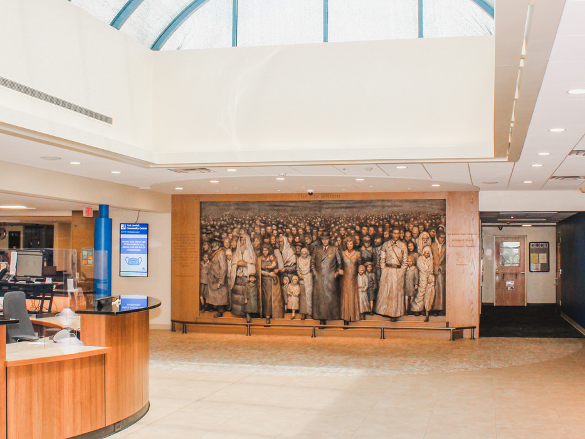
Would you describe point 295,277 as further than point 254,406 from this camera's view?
Yes

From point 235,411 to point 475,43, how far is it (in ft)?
19.2

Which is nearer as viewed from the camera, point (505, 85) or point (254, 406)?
point (505, 85)

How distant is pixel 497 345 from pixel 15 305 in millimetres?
8481

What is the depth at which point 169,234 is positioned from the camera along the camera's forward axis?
13732 mm

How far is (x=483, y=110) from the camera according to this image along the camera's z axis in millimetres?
8537

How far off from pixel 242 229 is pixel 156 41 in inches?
184

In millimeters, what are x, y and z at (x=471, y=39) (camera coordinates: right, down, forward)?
(2506, -2512, 8649)

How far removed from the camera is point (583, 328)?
1362cm

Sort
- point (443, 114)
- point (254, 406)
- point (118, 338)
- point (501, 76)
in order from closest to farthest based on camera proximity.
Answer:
point (501, 76), point (118, 338), point (254, 406), point (443, 114)

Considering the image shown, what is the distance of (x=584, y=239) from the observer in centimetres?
1360

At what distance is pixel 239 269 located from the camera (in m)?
13.4

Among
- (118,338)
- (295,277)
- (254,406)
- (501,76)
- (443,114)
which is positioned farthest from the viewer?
(295,277)

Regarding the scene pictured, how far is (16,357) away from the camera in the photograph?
519 cm

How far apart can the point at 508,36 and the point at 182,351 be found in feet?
28.2

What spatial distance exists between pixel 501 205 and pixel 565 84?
860cm

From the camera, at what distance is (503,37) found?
12.3 feet

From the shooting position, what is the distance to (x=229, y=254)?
44.1 ft

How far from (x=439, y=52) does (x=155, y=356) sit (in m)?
6.53

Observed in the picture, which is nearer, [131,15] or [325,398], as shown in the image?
[325,398]

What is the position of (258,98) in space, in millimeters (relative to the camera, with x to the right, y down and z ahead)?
(-515, -1804, 9243)

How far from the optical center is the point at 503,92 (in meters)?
4.93

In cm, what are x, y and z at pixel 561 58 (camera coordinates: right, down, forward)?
(175, -105, 402)
